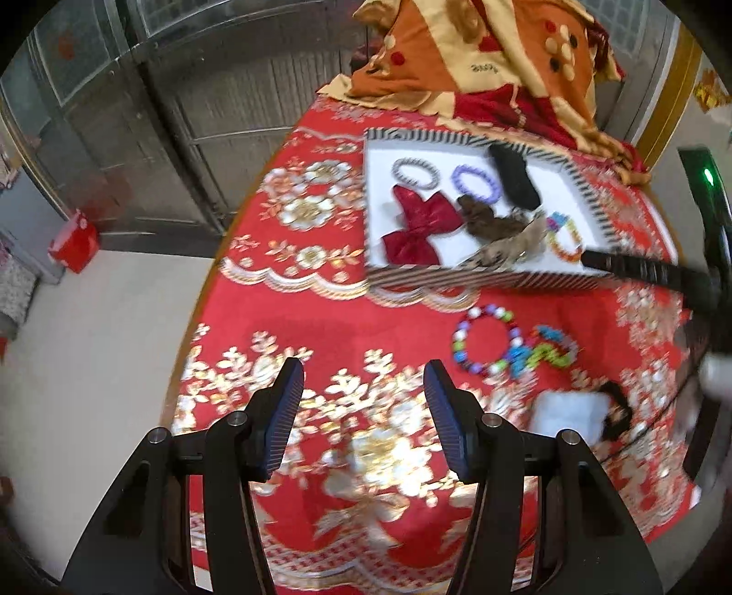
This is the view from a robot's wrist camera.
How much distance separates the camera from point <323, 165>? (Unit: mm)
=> 347
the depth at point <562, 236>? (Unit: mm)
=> 287
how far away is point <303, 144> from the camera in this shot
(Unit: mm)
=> 363
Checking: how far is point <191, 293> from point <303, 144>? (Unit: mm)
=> 1159
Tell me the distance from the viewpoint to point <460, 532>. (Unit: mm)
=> 162
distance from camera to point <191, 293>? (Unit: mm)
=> 1213
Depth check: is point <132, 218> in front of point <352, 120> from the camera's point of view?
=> No.
